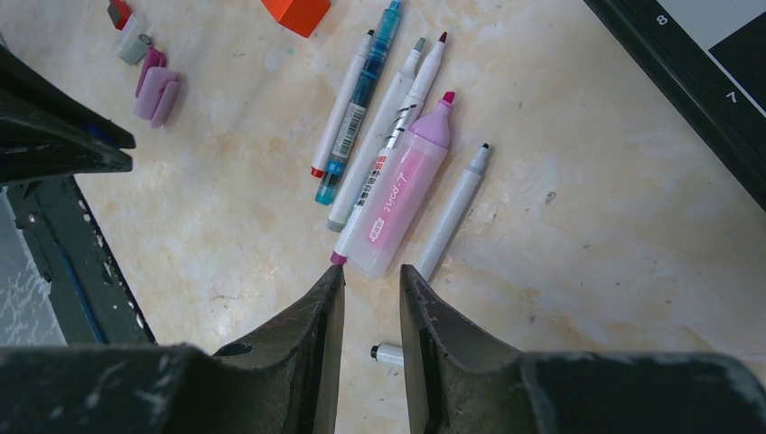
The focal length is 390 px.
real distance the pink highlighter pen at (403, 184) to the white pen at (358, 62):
7.5cm.
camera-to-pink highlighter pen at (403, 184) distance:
19.3cm.
